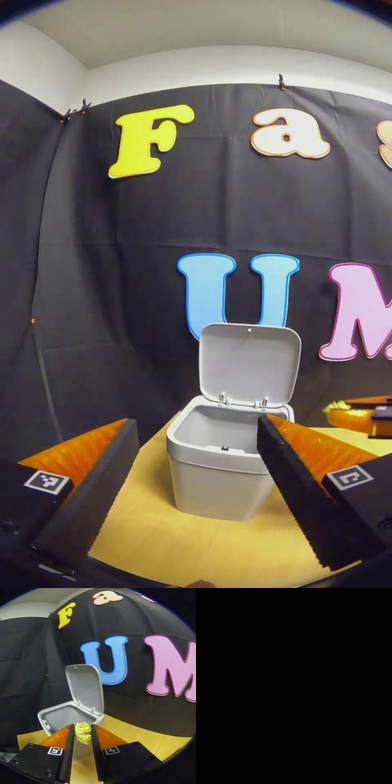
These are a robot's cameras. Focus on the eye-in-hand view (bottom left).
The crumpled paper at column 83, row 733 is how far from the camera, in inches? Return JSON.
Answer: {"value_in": 4.5}
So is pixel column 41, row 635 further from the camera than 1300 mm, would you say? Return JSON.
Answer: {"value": false}
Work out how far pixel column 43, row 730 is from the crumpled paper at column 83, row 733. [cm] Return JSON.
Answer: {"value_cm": 70.2}
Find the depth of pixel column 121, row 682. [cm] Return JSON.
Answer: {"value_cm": 50.6}
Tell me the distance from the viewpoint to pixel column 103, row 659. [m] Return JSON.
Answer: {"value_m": 0.540}
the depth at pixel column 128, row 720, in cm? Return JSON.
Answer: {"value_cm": 53.0}
